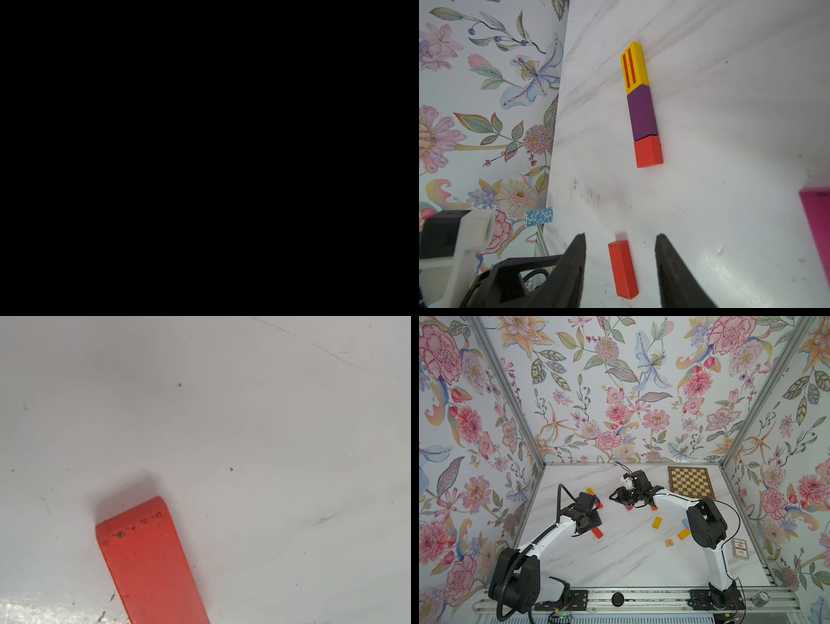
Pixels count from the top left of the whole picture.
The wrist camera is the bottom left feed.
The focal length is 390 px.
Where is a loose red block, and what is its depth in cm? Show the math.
Position in the image: (155, 582)
Edges: (121, 599), (190, 570)
Span in pixels = √((190 - 121)² + (599 - 570)²) = 75 px
Actual span ≈ 2.9 cm
Depth = focal length · actual span / span in pixels = 390 · 2.9 / 75 = 15.1 cm
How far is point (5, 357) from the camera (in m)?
0.146
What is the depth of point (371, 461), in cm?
19.4
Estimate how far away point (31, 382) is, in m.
0.149
